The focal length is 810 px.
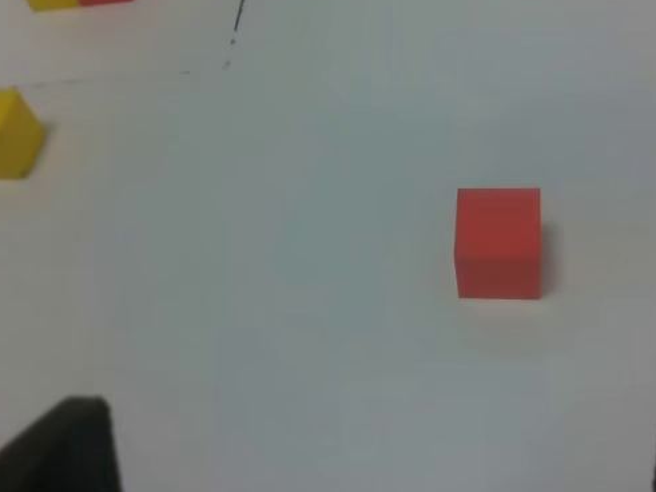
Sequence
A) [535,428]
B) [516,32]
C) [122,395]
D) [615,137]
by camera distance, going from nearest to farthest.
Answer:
[535,428] → [122,395] → [615,137] → [516,32]

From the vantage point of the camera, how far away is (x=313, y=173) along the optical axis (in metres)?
0.471

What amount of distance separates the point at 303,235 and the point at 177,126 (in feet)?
0.416

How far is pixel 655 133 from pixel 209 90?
273 mm

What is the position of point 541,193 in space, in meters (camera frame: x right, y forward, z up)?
(0.115, 0.435, 0.028)

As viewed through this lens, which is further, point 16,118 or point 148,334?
point 16,118

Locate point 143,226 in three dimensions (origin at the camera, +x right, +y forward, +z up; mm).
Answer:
(-105, 466, 11)

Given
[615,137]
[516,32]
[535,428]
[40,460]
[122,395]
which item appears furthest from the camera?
[516,32]

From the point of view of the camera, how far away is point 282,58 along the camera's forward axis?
536 millimetres

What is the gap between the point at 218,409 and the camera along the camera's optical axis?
0.390 m

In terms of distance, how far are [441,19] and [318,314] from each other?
0.770ft

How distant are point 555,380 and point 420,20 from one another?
271 millimetres

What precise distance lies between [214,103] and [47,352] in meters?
0.187

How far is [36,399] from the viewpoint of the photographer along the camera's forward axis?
0.410 m

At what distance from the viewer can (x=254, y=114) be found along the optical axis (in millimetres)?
508

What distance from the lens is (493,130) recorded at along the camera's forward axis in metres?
0.468

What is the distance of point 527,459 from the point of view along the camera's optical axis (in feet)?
1.153

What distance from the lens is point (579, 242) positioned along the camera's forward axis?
16.24 inches

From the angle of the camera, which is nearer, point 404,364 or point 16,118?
point 404,364

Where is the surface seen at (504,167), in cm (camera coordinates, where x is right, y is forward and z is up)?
(9.8, 45.0, 4.4)

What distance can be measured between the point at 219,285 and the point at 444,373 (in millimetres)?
129

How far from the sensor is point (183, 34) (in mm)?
566

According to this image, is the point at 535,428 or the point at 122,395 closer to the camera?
the point at 535,428
